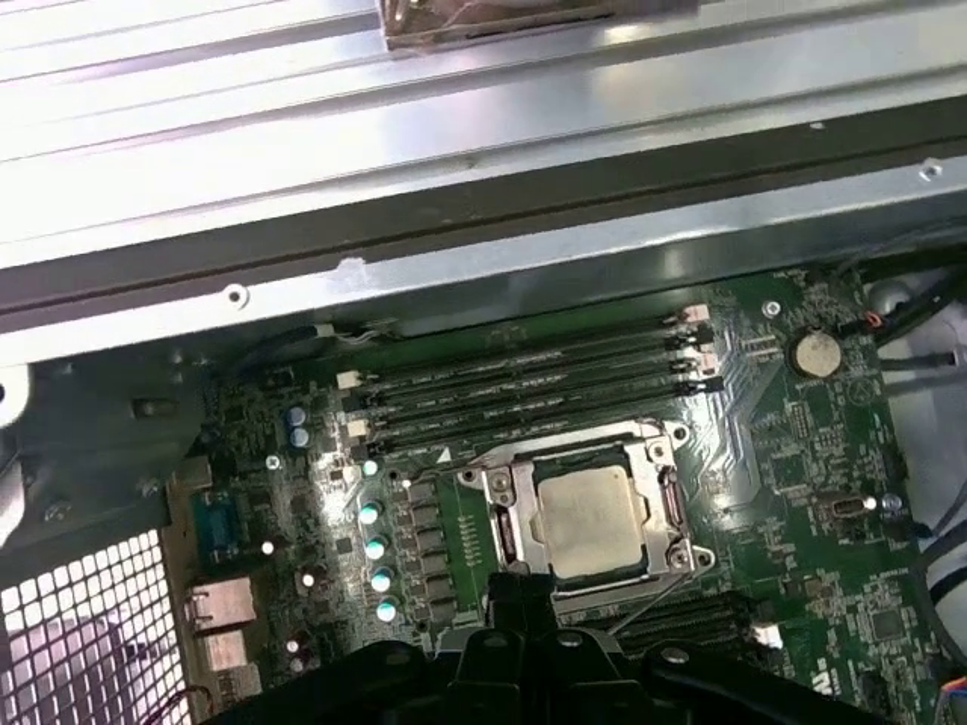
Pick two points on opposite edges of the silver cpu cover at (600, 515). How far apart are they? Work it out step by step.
Actual span ≈ 8.0 cm
Opposite edges: (495, 536), (680, 500)
Apparent span = √((680 − 495)² + (536 − 500)²) = 188 px
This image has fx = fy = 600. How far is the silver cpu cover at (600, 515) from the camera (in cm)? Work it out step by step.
Distance from the camera = focal length × actual span / apparent span = 600 × 8.0 / 188 = 25.5 cm
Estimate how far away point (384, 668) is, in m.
0.11
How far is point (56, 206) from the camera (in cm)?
28.4
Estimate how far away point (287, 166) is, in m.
0.29
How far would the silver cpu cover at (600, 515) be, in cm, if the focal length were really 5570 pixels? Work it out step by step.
Distance from the camera = focal length × actual span / apparent span = 5570 × 8.0 / 188 = 237.0 cm
